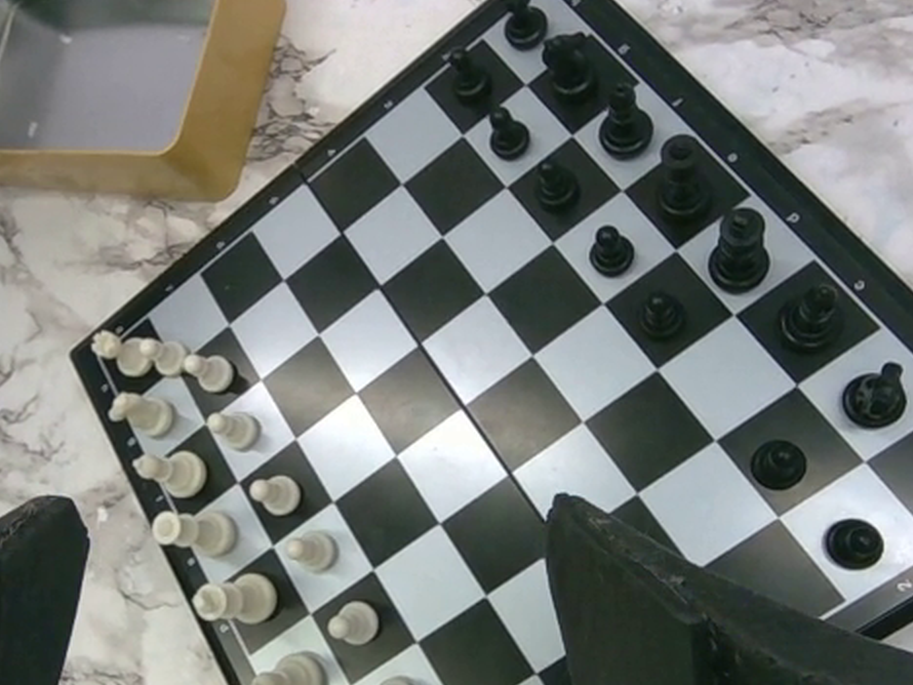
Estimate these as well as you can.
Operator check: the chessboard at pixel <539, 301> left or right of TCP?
right
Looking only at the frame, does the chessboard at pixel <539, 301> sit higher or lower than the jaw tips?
higher
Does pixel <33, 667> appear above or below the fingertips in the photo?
below
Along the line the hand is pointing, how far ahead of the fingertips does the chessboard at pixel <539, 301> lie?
15.5cm
